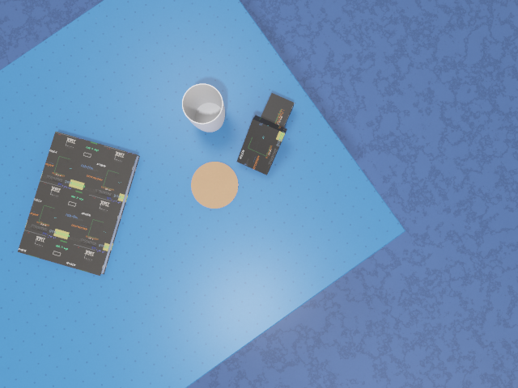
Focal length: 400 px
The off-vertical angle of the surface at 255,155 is 55°.
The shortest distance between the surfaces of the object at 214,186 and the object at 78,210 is 10.8 centimeters.
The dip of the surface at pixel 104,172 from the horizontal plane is 0°.
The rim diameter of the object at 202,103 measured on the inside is 6.5 centimeters.
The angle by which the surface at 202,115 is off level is 0°.
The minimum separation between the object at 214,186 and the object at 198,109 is 5.6 centimeters.
